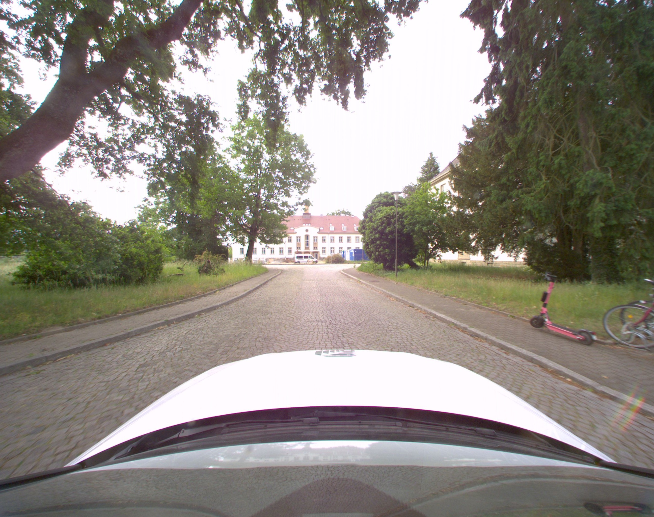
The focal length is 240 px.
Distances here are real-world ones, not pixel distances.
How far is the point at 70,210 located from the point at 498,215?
15.8 metres

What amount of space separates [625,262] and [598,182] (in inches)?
106

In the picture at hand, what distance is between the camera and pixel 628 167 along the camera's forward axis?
752cm

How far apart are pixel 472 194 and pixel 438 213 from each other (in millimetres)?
5409

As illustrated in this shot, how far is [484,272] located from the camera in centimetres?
1578

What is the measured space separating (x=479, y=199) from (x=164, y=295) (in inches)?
584

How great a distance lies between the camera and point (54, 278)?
10840 millimetres

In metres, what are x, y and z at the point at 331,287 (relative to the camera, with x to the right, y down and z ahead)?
(0.00, 1.53, 12.59)

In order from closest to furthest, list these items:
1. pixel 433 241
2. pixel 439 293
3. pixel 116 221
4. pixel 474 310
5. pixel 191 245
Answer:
pixel 474 310
pixel 439 293
pixel 116 221
pixel 433 241
pixel 191 245

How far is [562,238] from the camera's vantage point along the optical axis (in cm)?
1126

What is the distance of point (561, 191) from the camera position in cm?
861

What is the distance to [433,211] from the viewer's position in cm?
1647

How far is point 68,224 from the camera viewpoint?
8.52 m

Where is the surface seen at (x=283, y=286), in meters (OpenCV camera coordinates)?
(-2.72, 1.63, 13.95)

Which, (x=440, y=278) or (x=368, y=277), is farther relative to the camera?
(x=368, y=277)

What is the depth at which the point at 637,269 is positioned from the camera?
7.70 metres

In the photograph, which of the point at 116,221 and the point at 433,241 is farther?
the point at 433,241

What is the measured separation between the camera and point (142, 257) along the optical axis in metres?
12.5

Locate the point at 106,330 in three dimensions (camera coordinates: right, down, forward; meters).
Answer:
(-4.95, 1.58, 5.37)

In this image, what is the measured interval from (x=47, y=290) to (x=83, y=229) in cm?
491

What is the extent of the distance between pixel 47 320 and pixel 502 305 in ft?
37.2

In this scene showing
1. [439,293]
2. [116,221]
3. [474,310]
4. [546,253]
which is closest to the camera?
[474,310]

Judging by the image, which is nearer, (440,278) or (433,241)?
(440,278)
